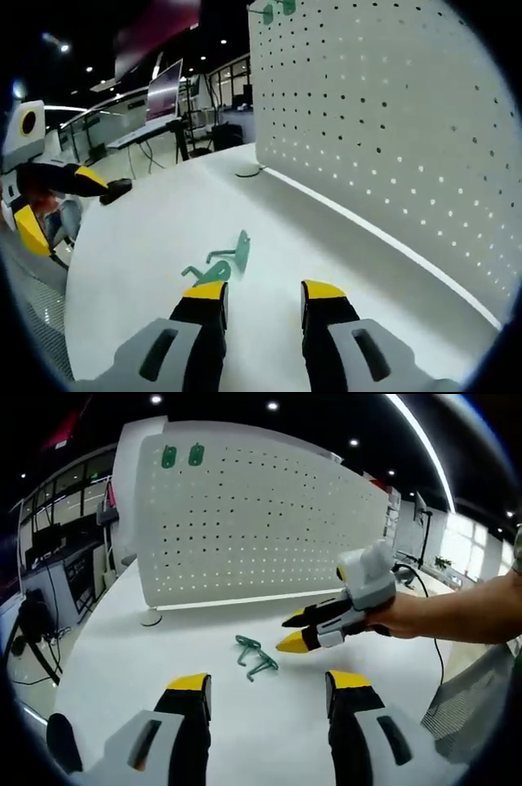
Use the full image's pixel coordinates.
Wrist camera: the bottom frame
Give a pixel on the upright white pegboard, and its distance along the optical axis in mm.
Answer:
[261, 516], 325 mm

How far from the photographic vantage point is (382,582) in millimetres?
169

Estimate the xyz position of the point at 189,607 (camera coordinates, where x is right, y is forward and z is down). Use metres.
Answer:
(-0.168, 0.357, 0.030)

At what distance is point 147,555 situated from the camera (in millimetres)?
271

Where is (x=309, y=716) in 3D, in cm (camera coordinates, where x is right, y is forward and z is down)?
(5.5, 16.9, 15.2)

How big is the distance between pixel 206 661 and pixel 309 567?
33.1 centimetres

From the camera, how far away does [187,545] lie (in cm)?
29.6

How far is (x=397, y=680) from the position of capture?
8.17 inches

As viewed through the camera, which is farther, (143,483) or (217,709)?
(143,483)

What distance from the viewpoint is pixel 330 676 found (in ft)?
0.31

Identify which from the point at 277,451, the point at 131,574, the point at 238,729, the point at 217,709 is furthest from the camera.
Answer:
the point at 131,574

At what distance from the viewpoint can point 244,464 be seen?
258 millimetres

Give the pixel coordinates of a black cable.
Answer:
(440, 656)

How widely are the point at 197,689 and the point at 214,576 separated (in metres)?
0.29

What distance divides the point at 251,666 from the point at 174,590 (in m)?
0.22

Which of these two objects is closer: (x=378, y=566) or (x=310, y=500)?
(x=378, y=566)

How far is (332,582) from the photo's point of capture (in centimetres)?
49.1

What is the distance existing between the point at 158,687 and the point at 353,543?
22.23 inches

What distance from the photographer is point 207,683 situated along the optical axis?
94 millimetres
